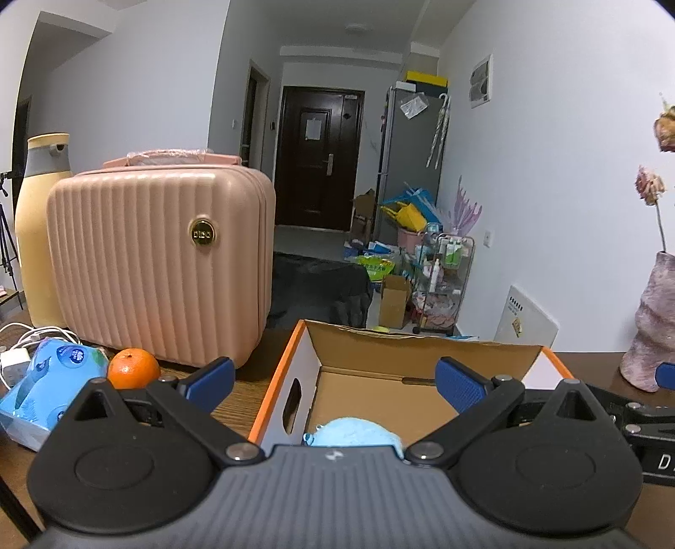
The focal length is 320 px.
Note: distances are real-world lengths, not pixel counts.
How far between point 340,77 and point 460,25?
7.295 feet

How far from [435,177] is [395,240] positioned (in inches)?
27.71

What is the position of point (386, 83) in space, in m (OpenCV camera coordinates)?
(0.710, -2.813, 3.815)

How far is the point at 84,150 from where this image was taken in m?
2.179

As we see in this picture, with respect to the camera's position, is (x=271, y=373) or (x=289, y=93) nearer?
(x=271, y=373)

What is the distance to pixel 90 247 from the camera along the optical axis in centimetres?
28.5

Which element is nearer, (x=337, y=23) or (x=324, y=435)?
(x=324, y=435)

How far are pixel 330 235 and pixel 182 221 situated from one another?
13.983 feet

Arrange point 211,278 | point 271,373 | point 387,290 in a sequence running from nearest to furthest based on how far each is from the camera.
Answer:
1. point 211,278
2. point 271,373
3. point 387,290

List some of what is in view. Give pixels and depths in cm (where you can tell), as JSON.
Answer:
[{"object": "dark wooden table", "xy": [243, 395], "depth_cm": 33.0}, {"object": "pink case", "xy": [160, 266], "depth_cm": 29.4}, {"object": "cardboard box", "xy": [426, 353], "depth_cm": 37.0}, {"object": "blue tissue pack", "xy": [51, 389]}]

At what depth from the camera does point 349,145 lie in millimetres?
4222

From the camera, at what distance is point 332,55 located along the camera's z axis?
3512 mm

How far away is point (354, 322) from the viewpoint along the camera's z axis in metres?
1.103

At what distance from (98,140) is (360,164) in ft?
11.219

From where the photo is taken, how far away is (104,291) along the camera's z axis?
1.001ft

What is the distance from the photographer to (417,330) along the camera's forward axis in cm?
204.4

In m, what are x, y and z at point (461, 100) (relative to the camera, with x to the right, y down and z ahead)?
(1.002, -1.449, 2.075)

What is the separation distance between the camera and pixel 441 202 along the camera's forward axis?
8.574ft
